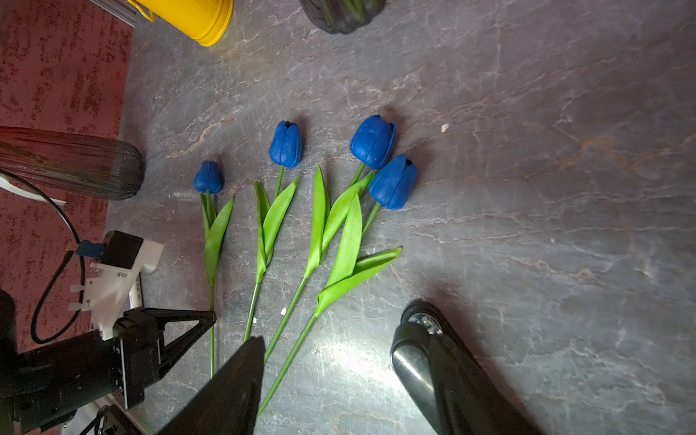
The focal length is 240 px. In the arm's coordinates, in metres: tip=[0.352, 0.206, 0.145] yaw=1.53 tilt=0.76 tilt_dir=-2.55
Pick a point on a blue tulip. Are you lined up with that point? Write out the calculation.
Blue tulip: at (286, 145)
Going straight down, the gripper lands at: (420, 295)
Offset right in the picture ≈ -0.125 m
Offset up in the picture ≈ 0.134 m
Picture right, in the arm's axes = (cos(yaw), sin(yaw)) = (cos(1.53), sin(1.53)) = (0.041, 0.999)
Picture up, in the arm's axes = (-sin(yaw), cos(yaw)) = (-0.999, 0.041)
Move = offset right × picture right + offset up × picture up = -0.125 × (0.041, 0.999) + 0.134 × (-0.999, 0.041) = (-0.139, -0.119) m
Target = tip + move = (0.352, 0.206) + (-0.139, -0.119) = (0.213, 0.087) m
Distance to move = √((-0.139)² + (-0.119)²) = 0.183 m
Lined up (within 0.02 m)? 0.183 ≥ 0.02, so no
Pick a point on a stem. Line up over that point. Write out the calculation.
Stem: at (310, 323)
Going straight down, the gripper lands at: (420, 295)
Offset right in the picture ≈ -0.109 m
Offset up in the picture ≈ -0.036 m
Picture right, in the arm's axes = (cos(yaw), sin(yaw)) = (cos(1.53), sin(1.53)) = (0.041, 0.999)
Picture up, in the arm's axes = (-sin(yaw), cos(yaw)) = (-0.999, 0.041)
Move = offset right × picture right + offset up × picture up = -0.109 × (0.041, 0.999) + (-0.036) × (-0.999, 0.041) = (0.031, -0.110) m
Target = tip + move = (0.352, 0.206) + (0.031, -0.110) = (0.383, 0.096) m
Distance to move = √(0.031² + (-0.110)²) = 0.114 m
Lined up before the move (within 0.02 m)? 0.114 ≥ 0.02, so no
